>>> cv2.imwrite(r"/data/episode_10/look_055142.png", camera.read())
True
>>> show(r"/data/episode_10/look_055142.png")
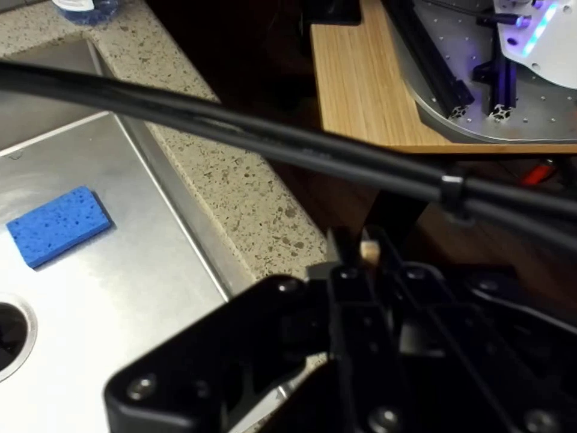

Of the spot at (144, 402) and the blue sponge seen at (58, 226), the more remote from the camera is the blue sponge seen at (58, 226).
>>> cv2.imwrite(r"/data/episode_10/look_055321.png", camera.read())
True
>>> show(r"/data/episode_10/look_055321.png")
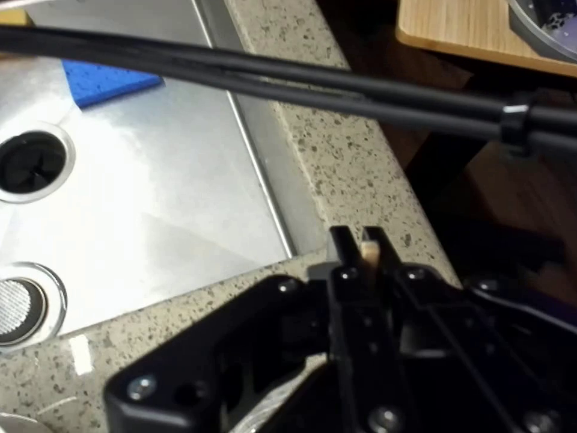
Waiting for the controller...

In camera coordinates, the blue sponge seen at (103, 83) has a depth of 0.566 m.
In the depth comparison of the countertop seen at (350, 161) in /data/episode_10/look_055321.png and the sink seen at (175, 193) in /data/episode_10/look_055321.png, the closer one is the countertop.
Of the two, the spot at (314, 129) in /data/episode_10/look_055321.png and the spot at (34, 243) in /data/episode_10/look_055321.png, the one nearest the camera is the spot at (314, 129) in /data/episode_10/look_055321.png.
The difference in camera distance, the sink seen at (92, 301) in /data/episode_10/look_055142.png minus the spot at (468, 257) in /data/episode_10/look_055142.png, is -0.846 m.
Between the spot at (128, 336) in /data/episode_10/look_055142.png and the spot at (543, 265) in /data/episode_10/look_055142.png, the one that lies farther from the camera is the spot at (543, 265) in /data/episode_10/look_055142.png.
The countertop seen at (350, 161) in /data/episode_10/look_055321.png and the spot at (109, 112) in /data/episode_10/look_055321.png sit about 0.351 m from each other.
